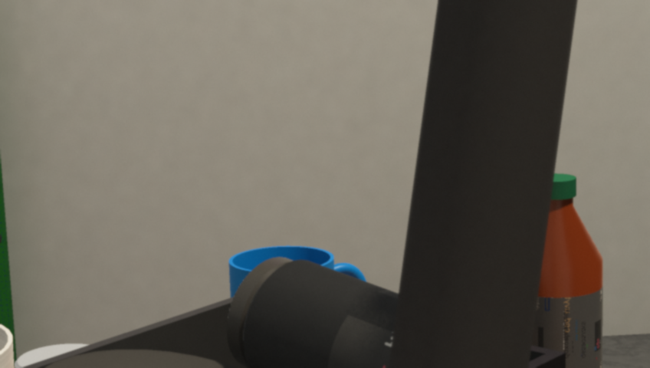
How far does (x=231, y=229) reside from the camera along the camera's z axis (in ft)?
13.632

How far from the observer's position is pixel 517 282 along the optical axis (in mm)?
532

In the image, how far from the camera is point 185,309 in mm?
4192

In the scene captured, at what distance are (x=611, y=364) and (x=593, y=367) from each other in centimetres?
306.2

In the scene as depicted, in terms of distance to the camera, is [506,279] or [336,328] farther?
[336,328]

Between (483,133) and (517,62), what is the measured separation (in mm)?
28

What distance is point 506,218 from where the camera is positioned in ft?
1.734

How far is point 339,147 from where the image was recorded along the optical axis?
413.0cm

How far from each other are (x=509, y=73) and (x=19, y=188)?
12.061 feet

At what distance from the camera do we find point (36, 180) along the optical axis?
4089mm

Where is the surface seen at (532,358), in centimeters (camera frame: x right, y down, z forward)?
(12.9, 10.8, 92.3)

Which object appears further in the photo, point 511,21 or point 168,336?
point 168,336

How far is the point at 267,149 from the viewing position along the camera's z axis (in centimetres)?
411.7

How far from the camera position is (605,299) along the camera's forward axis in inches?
168.27

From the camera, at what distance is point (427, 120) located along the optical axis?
545mm

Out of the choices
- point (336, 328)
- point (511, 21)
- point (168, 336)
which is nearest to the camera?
point (511, 21)

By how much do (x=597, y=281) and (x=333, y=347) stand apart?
25.9cm

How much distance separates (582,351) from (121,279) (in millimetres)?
3200

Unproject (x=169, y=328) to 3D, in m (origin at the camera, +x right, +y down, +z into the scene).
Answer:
(-0.105, 0.098, 1.006)

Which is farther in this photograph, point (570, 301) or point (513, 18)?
point (570, 301)

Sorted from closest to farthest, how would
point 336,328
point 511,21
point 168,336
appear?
point 511,21 → point 336,328 → point 168,336

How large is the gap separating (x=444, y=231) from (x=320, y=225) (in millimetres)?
3642

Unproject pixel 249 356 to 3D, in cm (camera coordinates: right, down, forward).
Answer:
(-4.7, 10.8, 92.8)
